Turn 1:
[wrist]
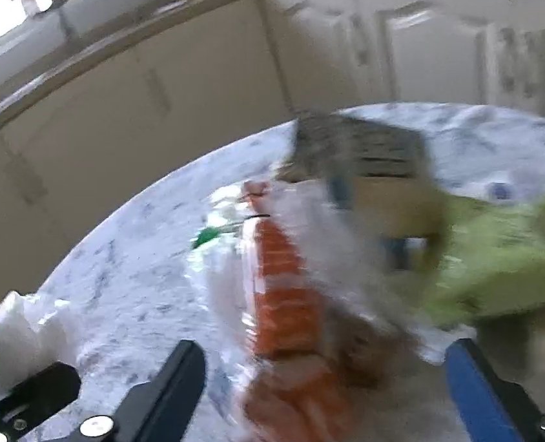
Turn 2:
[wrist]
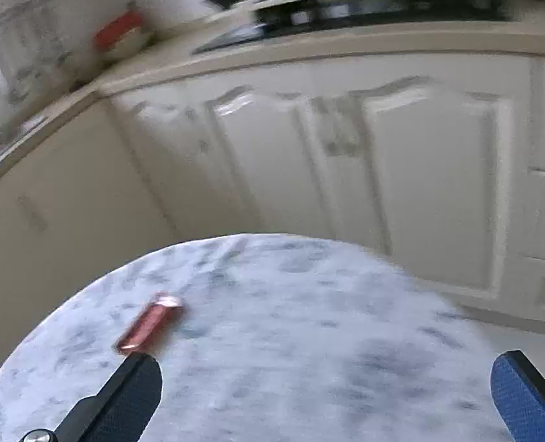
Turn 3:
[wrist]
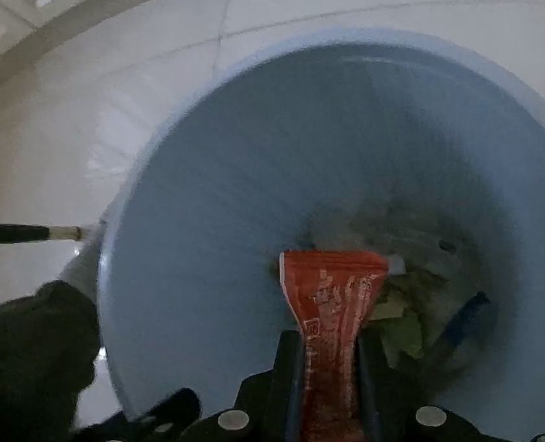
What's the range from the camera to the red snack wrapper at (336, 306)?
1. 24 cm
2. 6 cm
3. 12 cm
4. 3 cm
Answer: 3.
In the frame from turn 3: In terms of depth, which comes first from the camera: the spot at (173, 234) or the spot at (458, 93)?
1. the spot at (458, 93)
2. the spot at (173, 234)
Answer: 1.
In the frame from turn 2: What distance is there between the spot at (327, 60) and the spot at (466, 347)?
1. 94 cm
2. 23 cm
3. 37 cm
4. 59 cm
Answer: 4.
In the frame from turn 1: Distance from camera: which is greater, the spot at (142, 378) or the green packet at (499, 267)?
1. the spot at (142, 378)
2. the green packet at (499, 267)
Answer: 1.
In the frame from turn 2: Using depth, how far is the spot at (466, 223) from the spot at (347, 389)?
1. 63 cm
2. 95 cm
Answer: 1.
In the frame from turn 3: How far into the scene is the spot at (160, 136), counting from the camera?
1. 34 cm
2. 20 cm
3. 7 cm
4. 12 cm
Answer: 2.
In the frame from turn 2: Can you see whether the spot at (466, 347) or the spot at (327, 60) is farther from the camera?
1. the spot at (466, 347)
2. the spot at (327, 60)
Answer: 2.
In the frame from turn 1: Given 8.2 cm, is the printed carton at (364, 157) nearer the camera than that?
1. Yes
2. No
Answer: 2.
